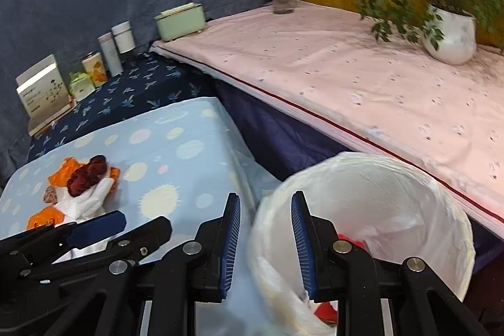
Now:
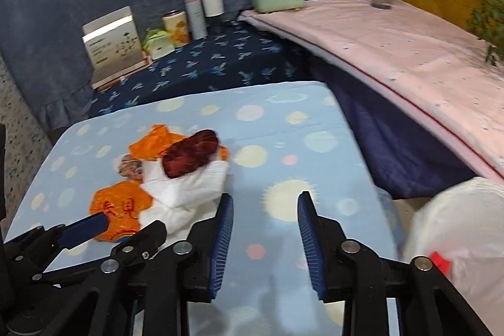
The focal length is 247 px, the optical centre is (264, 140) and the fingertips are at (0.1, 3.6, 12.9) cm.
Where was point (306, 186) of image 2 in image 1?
[173, 189]
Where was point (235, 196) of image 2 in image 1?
[121, 205]
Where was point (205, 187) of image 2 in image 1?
[90, 198]
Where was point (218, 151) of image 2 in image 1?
[108, 171]
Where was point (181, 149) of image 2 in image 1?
[79, 173]
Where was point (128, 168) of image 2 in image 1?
[48, 195]
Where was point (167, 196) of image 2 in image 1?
[71, 211]
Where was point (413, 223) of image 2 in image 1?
[260, 208]
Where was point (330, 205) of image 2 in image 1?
[189, 202]
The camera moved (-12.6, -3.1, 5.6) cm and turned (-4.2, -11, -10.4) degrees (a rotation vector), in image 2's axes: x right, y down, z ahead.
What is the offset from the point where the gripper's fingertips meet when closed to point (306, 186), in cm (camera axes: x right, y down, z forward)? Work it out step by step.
Same point in image 1: (173, 189)
Lens distortion: too large to triangulate
Depth ≈ 30.0 cm
Right of the camera ≈ 5.2 cm
Down from the camera ≈ 5.8 cm
Offset = (right, down, depth) − fingertips = (5.2, 5.8, 30.0) − (0.1, 3.6, 12.9) = (5.1, 2.2, 17.1) cm
Between the fingers? no
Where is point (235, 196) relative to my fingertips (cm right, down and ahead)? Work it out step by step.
Same point in image 1: (121, 205)
Lens distortion: too large to triangulate
Depth ≈ 30.3 cm
Right of the camera ≈ -3.6 cm
Down from the camera ≈ 7.1 cm
Offset = (right, down, depth) − fingertips = (-3.6, 7.1, 30.3) − (0.1, 3.6, 12.9) = (-3.7, 3.5, 17.4) cm
Between the fingers? no
